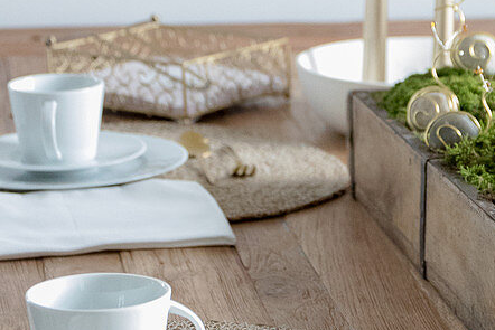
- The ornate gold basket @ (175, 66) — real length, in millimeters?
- Approximately 253 millimeters.
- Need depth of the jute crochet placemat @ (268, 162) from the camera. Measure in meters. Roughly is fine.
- Approximately 1.83 meters.
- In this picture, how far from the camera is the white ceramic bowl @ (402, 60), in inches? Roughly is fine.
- Approximately 79 inches.
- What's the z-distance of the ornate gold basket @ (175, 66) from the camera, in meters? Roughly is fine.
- Approximately 2.02 meters.
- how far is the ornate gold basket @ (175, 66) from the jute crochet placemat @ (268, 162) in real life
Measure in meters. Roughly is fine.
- Approximately 0.24 meters.
